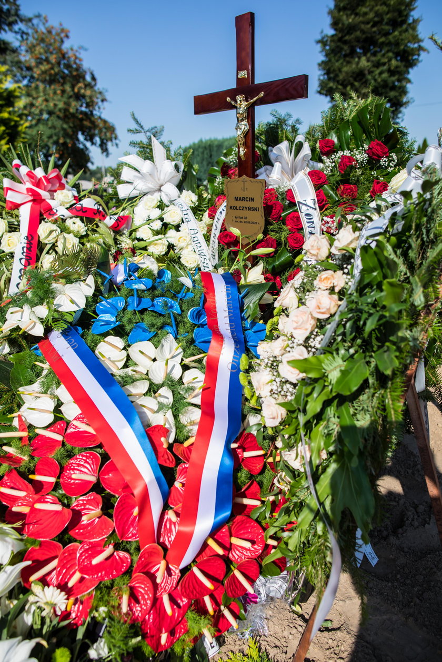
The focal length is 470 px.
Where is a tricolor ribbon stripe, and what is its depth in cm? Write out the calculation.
Pixel: (212, 425)
Edge pixels: (187, 564), (230, 276)
Span in the image = sqrt((230 - 187)^2 + (564 - 276)^2) = 291 px
Actual span: about 80.1 cm
Depth = focal length * actual span / span in the image = 470 * 80.1 / 291 = 129.4 cm
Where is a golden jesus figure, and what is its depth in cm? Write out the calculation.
Pixel: (242, 119)
Edge pixels: (242, 160), (243, 94)
Span in the image = sqrt((243 - 242)^2 + (160 - 94)^2) = 66 px
Actual span: about 23.4 cm
Depth = focal length * actual span / span in the image = 470 * 23.4 / 66 = 166.6 cm
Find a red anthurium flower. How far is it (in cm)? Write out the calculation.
Pixel: (157, 569)
Edge pixels: (142, 548), (172, 590)
Span in the image = sqrt((172 - 142)^2 + (590 - 548)^2) = 52 px
Actual span: about 12.5 cm
Depth = focal length * actual span / span in the image = 470 * 12.5 / 52 = 113.0 cm
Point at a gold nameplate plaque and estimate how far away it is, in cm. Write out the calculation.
Pixel: (245, 206)
Edge pixels: (243, 176), (248, 238)
Span in the image = sqrt((248 - 243)^2 + (238 - 176)^2) = 62 px
Actual span: about 21.8 cm
Depth = focal length * actual span / span in the image = 470 * 21.8 / 62 = 165.3 cm
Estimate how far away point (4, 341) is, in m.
1.463
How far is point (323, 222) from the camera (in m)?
1.650
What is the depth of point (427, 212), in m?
1.062
